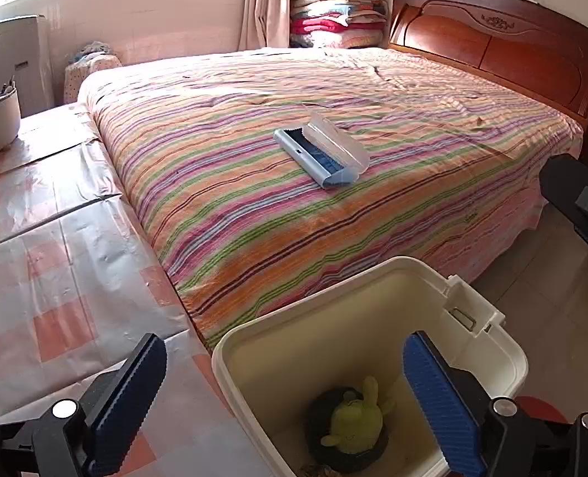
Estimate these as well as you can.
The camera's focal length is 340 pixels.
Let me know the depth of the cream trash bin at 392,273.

31.7 cm

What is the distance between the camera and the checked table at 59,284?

26.8 cm

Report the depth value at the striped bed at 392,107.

76.1 cm

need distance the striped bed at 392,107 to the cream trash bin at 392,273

58.3 cm

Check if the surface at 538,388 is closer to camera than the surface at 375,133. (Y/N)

N

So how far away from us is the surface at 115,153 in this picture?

57.1 cm

